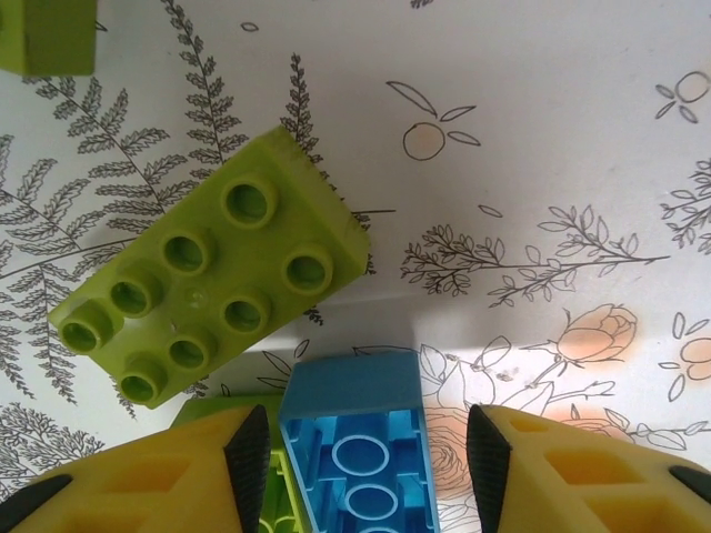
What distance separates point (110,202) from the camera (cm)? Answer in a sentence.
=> Along the camera's viewing axis, point (110,202) is 10.0 cm out.
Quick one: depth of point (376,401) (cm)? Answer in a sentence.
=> Relative to the camera, point (376,401) sits at a depth of 9.3 cm.
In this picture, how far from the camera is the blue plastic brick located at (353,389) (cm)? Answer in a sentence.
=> The depth of the blue plastic brick located at (353,389) is 9.8 cm.
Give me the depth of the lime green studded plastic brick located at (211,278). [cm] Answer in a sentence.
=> The camera is separated from the lime green studded plastic brick located at (211,278) by 8.4 cm.
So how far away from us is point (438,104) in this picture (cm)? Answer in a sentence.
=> From the lens, point (438,104) is about 8.7 cm away.
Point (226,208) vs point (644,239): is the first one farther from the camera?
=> no
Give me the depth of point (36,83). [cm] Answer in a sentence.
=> Relative to the camera, point (36,83) sits at a depth of 9.0 cm.
